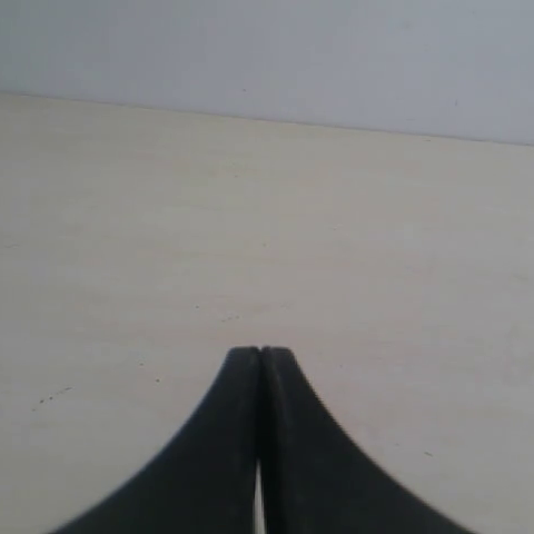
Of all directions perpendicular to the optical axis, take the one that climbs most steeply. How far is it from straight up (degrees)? 37
